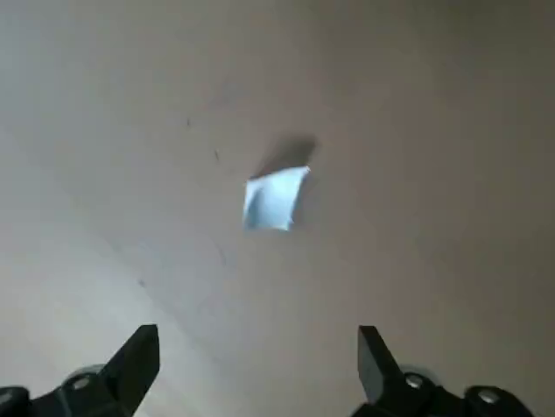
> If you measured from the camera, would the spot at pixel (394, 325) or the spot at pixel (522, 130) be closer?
the spot at pixel (522, 130)
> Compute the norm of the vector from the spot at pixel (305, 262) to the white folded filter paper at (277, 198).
about 7.4 cm
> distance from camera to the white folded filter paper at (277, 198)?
about 30.8 cm
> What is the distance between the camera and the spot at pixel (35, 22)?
about 27.3 cm
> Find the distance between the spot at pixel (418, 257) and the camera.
about 33.9 cm
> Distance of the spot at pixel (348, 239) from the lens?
about 33.2 cm
